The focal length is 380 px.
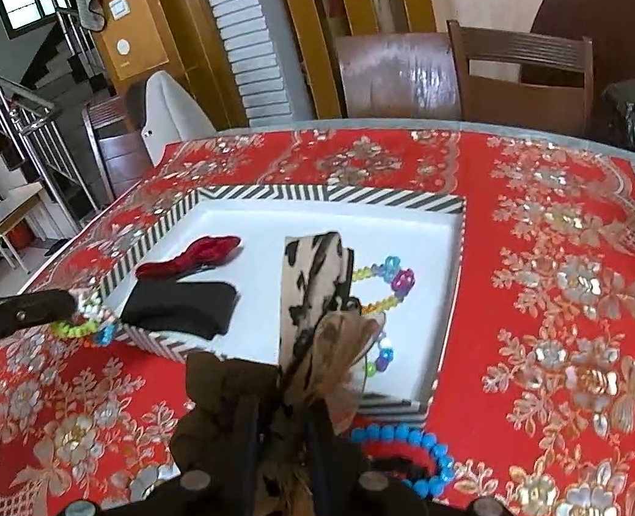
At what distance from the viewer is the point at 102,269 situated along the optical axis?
0.44 meters

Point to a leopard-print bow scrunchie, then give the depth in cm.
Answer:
(312,286), 11.9 cm

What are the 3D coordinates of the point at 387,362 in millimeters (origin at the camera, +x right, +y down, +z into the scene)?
(49, 70, 248)

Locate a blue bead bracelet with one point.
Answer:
(428, 448)

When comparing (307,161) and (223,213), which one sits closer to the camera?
(223,213)

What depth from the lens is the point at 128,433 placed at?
0.24 metres

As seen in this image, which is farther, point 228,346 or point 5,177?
point 5,177

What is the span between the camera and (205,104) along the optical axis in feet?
4.06

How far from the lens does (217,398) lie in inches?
4.91

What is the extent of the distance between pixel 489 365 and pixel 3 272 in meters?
3.42

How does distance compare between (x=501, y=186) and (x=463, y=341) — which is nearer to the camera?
(x=463, y=341)

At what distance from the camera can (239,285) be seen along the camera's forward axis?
1.146 ft

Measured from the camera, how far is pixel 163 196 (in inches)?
22.69

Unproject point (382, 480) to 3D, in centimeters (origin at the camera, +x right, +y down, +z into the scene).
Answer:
(1.6, 4.9, 7.2)

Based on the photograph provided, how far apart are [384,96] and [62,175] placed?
87.30 inches

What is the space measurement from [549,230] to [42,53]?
5.08 metres

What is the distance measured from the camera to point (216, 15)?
1.06 m

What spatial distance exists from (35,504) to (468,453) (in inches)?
13.02

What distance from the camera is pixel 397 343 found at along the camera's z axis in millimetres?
266
